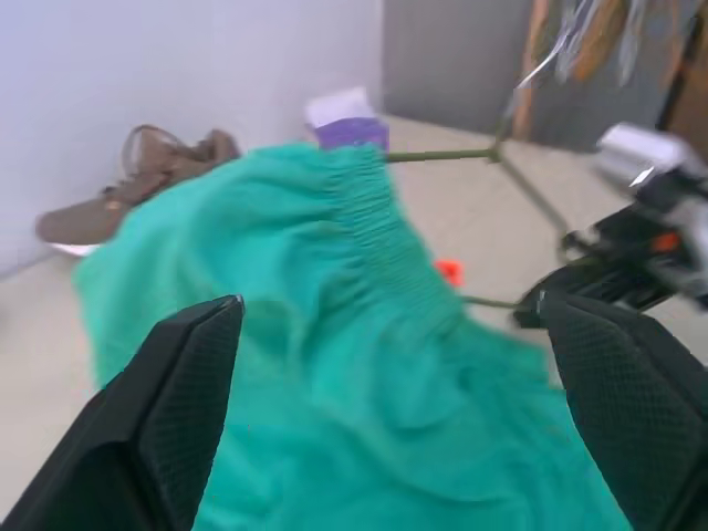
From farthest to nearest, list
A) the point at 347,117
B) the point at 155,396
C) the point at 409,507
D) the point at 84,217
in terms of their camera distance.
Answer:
the point at 347,117
the point at 84,217
the point at 409,507
the point at 155,396

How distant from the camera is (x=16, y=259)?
1.707ft

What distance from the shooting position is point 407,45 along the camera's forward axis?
0.92m

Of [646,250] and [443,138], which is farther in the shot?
[443,138]

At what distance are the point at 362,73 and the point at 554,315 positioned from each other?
926 mm

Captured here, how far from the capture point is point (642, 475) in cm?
7.0

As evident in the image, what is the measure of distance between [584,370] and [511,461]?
0.22m

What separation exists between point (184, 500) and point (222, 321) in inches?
1.33

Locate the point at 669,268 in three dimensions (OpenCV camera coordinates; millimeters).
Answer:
(190, 1, 262)

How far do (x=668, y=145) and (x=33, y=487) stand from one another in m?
0.29

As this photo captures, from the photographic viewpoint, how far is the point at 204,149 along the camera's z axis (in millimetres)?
578

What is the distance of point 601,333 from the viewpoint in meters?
0.08

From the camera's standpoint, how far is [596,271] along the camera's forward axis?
310mm

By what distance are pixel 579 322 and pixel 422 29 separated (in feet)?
3.05

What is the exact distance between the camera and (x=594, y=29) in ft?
1.85

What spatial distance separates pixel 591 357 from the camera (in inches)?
3.33

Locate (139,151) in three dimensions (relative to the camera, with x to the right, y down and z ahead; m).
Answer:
(-0.260, -0.139, 0.522)

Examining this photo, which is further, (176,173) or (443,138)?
(443,138)

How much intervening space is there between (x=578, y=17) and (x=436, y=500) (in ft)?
2.10

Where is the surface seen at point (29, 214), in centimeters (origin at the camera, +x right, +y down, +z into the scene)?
(-39.0, -6.3, 51.5)

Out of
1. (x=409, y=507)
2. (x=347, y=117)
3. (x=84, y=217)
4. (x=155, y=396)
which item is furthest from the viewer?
(x=347, y=117)

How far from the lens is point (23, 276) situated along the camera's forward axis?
524 millimetres

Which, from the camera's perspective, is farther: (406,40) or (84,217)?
(406,40)
